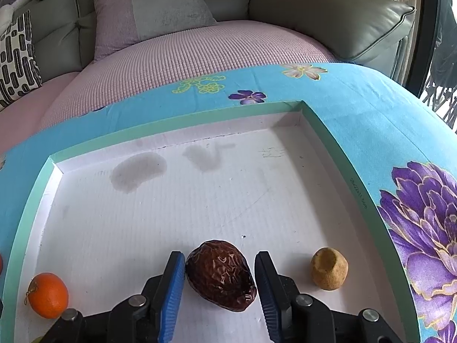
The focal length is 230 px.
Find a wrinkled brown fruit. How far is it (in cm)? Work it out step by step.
Pixel: (221, 274)
Opposite edges: (202, 297), (243, 255)
Size in the image = √((243 - 202)² + (297 - 255)²) = 59 px
Actual size ≈ 3.3 cm
Distance from the camera = focal length × actual size / size in the image = 230 × 3.3 / 59 = 12.9 cm
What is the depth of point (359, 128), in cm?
21.4
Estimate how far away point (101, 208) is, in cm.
19.2
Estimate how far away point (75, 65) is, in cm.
69.7
